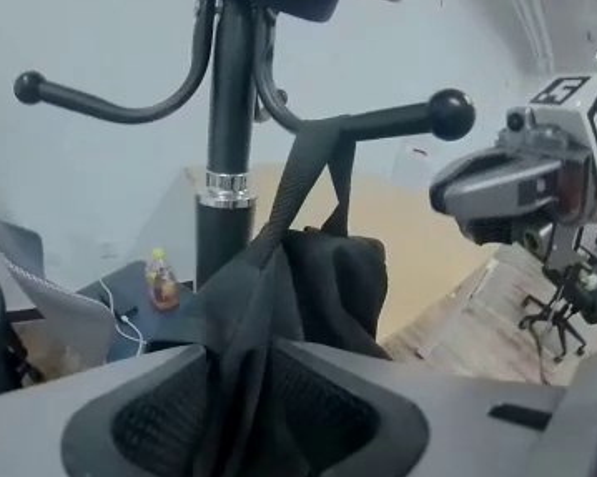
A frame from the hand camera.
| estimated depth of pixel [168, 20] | 66.8 cm |
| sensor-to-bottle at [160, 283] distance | 65.3 cm |
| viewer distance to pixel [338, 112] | 139.3 cm |
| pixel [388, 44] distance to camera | 137.2 cm |
